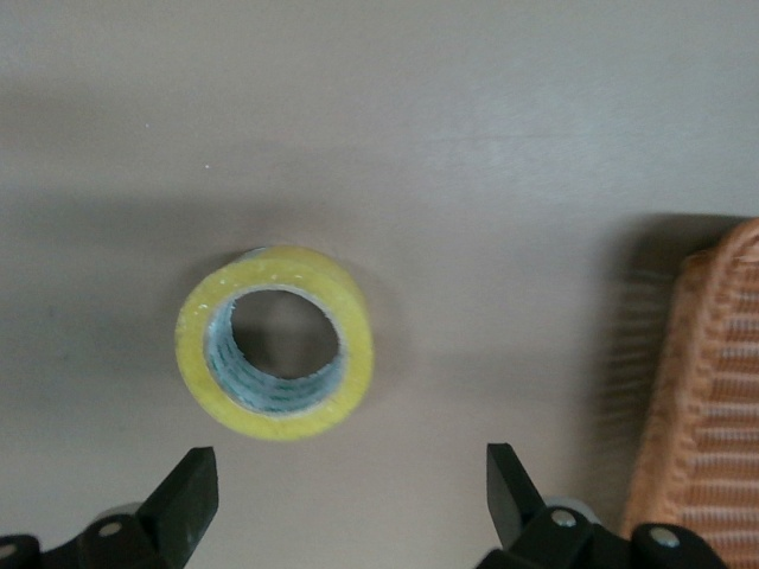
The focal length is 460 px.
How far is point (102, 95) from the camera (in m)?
0.260
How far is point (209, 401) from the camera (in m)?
0.255
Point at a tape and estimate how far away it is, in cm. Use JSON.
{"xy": [262, 406], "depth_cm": 26.5}
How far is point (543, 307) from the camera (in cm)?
30.0
